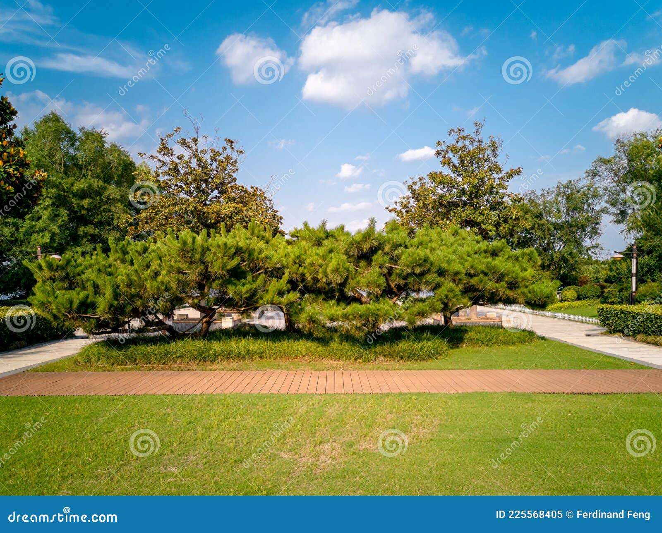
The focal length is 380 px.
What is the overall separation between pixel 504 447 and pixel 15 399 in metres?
7.32

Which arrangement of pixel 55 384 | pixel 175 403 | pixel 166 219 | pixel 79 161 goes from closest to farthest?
1. pixel 175 403
2. pixel 55 384
3. pixel 166 219
4. pixel 79 161

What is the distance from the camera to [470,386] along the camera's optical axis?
21.8 feet

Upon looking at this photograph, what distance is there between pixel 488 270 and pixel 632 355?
395 centimetres

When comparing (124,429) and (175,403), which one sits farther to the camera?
(175,403)

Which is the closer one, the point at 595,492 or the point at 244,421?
the point at 595,492

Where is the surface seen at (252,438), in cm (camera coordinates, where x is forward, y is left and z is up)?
(444, 92, -201)

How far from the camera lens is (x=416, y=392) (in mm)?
6316

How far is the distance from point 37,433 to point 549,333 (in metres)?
14.8

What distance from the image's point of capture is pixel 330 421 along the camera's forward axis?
197 inches

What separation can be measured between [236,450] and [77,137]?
31.6 m

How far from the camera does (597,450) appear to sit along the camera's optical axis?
4117 mm

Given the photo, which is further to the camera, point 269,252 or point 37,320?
point 37,320

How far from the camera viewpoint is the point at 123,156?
100 ft

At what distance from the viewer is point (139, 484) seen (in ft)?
11.3

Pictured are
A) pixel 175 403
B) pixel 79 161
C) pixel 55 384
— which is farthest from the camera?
pixel 79 161

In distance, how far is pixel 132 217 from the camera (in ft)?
65.5

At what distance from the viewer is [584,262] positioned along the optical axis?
114ft

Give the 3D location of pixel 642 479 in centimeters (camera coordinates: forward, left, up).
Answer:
(349, -286, -196)

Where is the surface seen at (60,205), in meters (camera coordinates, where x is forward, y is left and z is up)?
(24.09, 17.18, 3.88)

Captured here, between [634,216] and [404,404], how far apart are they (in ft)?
106

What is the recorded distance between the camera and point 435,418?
5090 mm

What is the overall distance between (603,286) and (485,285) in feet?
73.7
